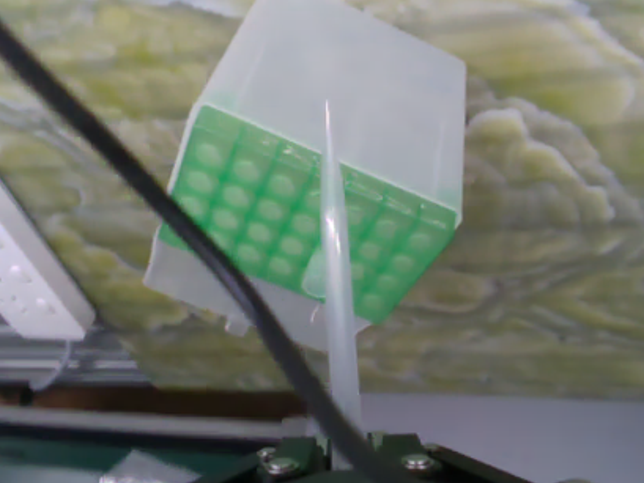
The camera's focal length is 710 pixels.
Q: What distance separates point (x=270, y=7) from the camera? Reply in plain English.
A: Estimated at 36.4 cm.
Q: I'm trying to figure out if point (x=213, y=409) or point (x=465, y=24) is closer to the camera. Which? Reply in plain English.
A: Going with point (x=465, y=24).
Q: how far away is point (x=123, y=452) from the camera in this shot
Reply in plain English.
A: 119.0 cm or so.
